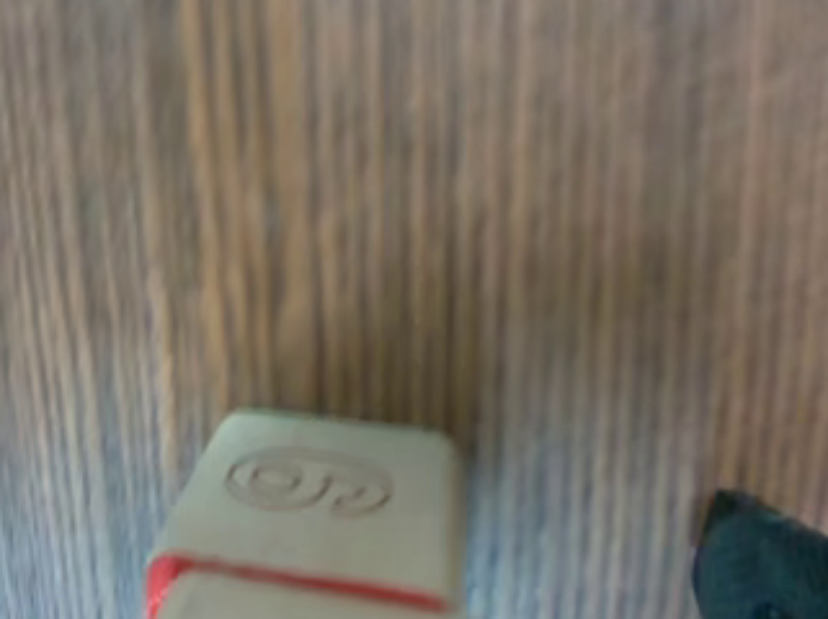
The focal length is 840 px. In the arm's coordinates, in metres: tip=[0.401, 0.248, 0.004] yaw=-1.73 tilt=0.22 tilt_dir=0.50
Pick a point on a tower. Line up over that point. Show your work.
Tower: pixel (303, 499)
Spot straight below the gripper: (292, 531)
Offset right in the picture ≈ 0.002 m
Offset up in the picture ≈ 0.006 m
Picture right, in the arm's axes = (cos(yaw), sin(yaw)) = (cos(-1.73), sin(-1.73)) = (-0.159, -0.987)
Picture up, in the arm's axes = (-sin(yaw), cos(yaw)) = (0.987, -0.159)
Move = offset right · picture right + offset up · picture up = 0.002 · (-0.159, -0.987) + 0.006 · (0.987, -0.159) = (0.006, -0.003) m
New position = tip + move = (0.401, 0.248) + (0.006, -0.003) = (0.407, 0.245) m
Distance to move = √(0.006² + (-0.003)²) = 0.007 m
Already lined up (within 0.02 m)? 0.007 < 0.02, so yes
